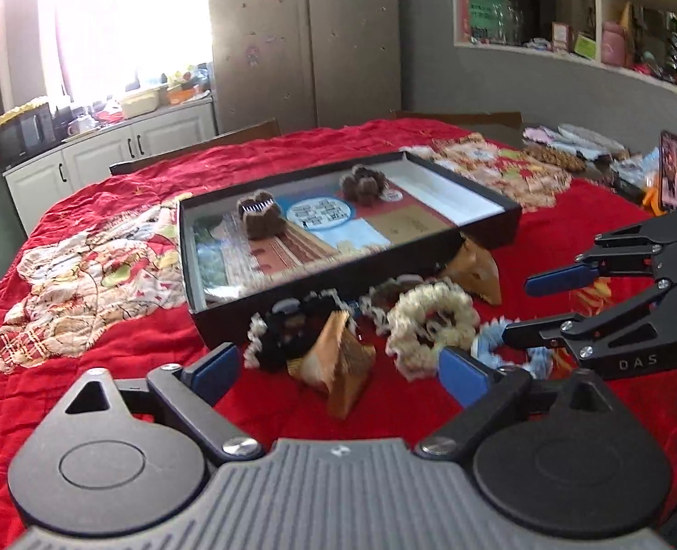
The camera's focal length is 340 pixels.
**What's nearer the camera in this picture, point (281, 324) or point (165, 245)?**
Point (281, 324).

**how far away is point (245, 382) from the camera in this shot**
211 millimeters.

**what depth is point (343, 274) at**
247 millimeters.

**Depth check: which is nearer the camera, point (133, 352) or point (331, 434)?**
Point (331, 434).

**Estimate how far point (331, 434) lies from point (165, 245) in the physical scene.**
300 millimeters.

**Can you tell how far point (307, 353) is from the camera?**
205 millimeters.

